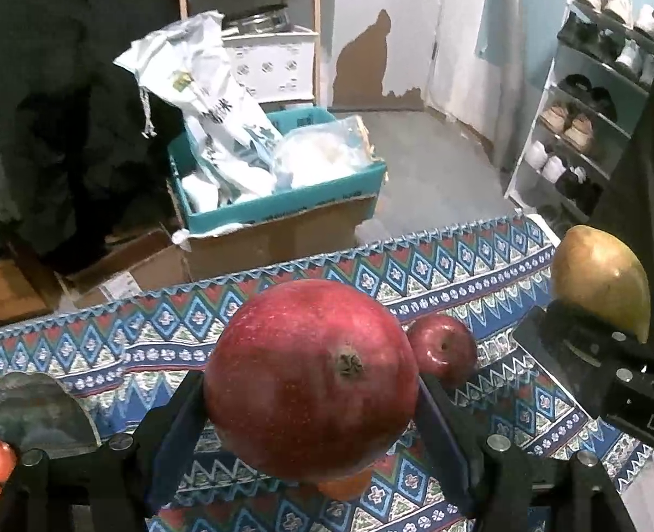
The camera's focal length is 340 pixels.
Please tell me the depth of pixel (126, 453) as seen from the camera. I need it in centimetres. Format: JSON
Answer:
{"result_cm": 6.1}
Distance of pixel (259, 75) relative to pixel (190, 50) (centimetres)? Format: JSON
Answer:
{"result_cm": 21.4}
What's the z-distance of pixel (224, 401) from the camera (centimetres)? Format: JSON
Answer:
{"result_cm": 8.1}
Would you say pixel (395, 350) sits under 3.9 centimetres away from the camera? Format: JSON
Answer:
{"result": false}
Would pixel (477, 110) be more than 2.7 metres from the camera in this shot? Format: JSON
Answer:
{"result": false}
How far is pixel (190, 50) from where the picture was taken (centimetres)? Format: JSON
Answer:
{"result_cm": 43.8}
